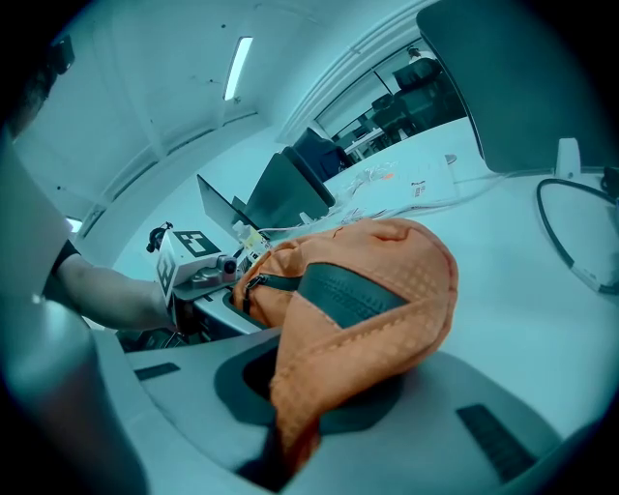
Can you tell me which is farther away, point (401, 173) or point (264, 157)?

point (264, 157)

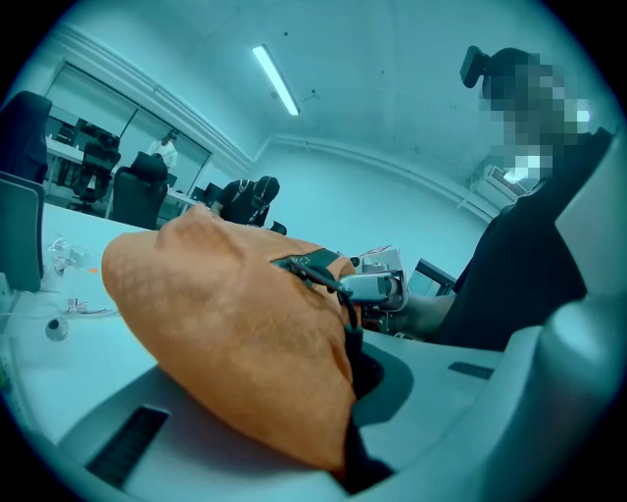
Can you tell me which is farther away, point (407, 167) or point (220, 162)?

point (220, 162)

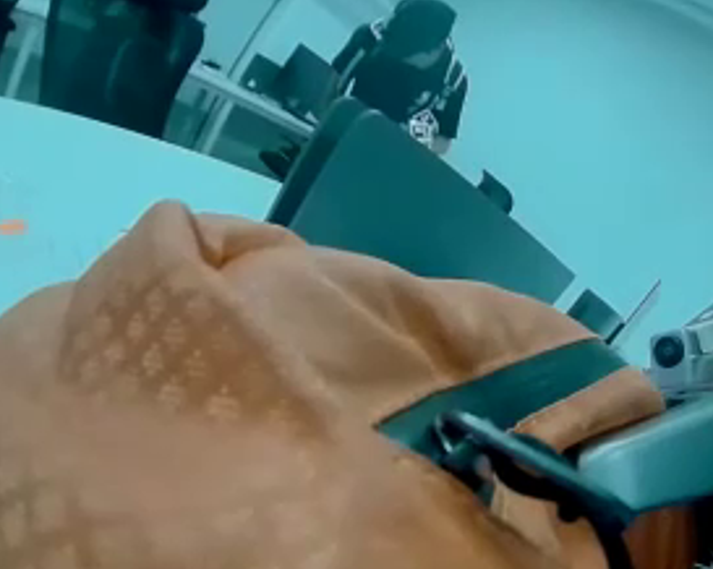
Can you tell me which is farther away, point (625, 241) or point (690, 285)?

point (625, 241)

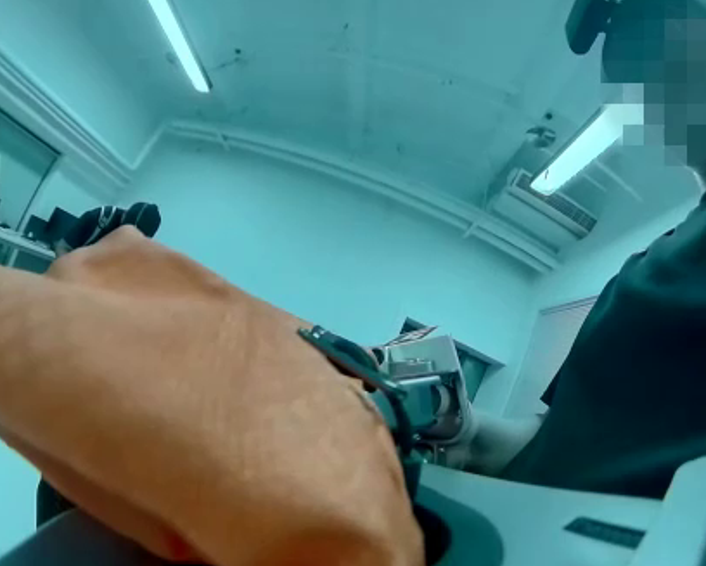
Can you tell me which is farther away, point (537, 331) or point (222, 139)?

point (222, 139)

